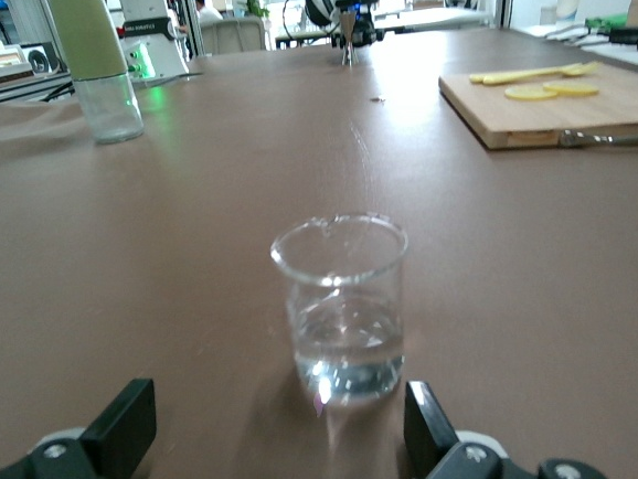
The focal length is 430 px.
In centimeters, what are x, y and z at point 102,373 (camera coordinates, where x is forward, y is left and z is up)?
(19.0, 9.7, -6.0)

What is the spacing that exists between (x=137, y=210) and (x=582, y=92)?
1.591ft

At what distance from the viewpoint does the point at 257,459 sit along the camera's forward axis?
0.146 meters

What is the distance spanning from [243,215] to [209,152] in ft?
0.619

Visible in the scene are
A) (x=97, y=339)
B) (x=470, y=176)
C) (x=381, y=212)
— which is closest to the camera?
(x=97, y=339)

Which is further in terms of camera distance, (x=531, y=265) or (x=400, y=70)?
(x=400, y=70)

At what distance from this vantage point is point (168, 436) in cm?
15.8

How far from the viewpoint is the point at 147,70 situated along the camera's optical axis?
1.056 meters

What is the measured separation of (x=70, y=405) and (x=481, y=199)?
0.908 ft

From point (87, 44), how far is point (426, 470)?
59.5 cm

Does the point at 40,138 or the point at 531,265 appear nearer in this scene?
the point at 531,265

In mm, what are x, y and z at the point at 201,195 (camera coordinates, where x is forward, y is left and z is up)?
(366, 101, 38)

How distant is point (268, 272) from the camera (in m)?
0.250

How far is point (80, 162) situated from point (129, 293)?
32.9cm

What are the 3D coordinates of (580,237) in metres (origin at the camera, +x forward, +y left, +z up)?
(0.251, -0.153, 0.001)

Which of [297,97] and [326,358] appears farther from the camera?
[297,97]

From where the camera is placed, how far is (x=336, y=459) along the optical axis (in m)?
0.144

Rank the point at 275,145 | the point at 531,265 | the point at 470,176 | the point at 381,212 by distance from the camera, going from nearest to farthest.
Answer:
1. the point at 531,265
2. the point at 381,212
3. the point at 470,176
4. the point at 275,145

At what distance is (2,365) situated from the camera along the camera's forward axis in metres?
0.199

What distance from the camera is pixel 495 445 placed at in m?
0.129

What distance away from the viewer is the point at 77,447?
104 millimetres

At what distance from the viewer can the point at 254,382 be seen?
0.581 ft

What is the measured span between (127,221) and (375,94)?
1.533ft
